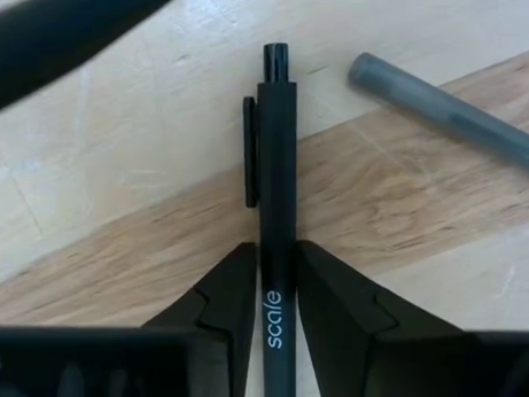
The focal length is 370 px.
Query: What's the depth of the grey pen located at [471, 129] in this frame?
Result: It's 98 millimetres away.
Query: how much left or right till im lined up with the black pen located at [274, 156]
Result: About 2 millimetres left.
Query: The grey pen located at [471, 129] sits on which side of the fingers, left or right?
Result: Right, judging by the image.
